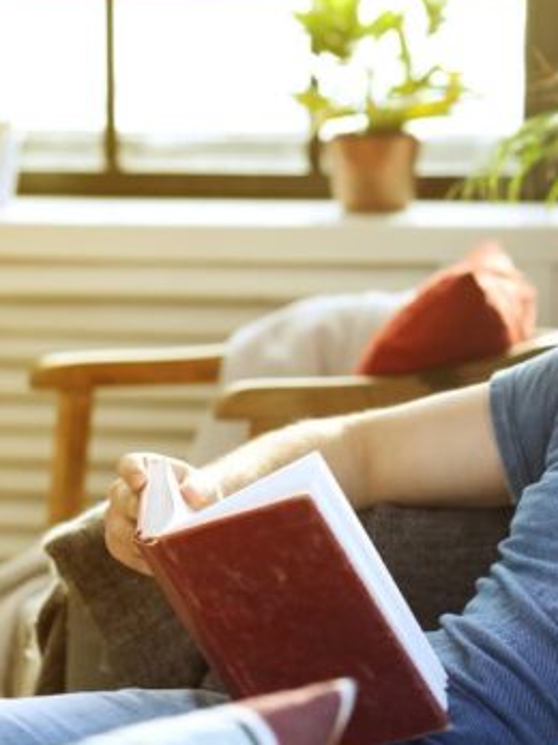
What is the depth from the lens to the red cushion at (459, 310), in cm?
282.6
